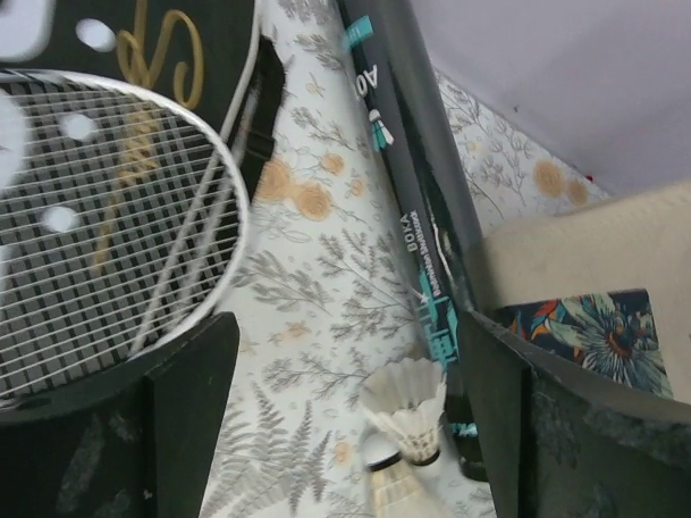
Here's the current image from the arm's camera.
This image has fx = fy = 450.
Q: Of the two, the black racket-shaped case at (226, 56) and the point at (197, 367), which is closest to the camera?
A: point at (197, 367)
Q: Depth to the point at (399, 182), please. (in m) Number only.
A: 0.328
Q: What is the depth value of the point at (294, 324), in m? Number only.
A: 0.328
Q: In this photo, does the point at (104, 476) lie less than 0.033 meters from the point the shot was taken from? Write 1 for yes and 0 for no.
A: 0
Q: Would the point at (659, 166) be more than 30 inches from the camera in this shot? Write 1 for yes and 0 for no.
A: 0
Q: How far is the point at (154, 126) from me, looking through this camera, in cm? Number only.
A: 30.0
